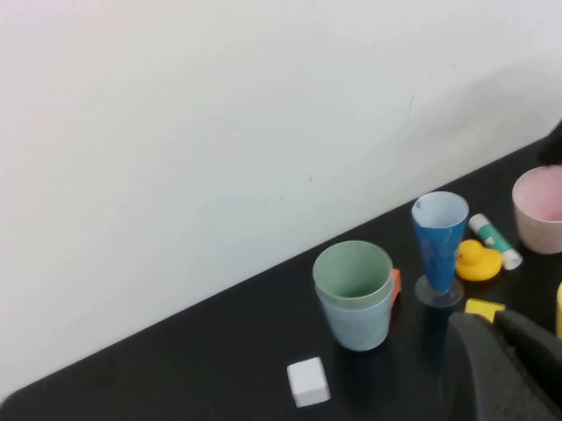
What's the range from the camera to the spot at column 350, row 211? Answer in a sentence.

I'd estimate 74.1 cm.

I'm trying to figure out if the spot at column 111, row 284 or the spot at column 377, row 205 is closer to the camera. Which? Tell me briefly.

Closer: the spot at column 111, row 284

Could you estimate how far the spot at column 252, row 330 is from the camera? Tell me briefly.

Close to 64.6 cm.

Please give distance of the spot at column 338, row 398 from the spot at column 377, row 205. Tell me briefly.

29.9 cm or so.

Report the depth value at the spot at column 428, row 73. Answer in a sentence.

The camera is 66.2 cm from the spot at column 428, row 73.

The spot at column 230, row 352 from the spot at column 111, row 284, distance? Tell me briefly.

approx 15.8 cm

